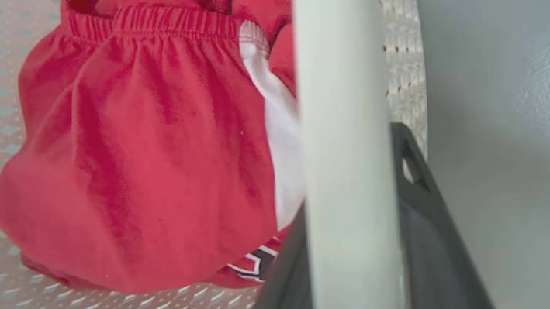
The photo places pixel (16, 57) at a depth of 24.9 cm.
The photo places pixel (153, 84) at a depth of 16.1 cm.
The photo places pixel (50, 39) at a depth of 22.2 cm.
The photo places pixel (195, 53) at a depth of 16.1 cm.
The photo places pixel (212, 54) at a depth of 16.1 cm.
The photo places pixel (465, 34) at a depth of 16.4 cm.
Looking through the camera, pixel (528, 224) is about 17.2 cm away.
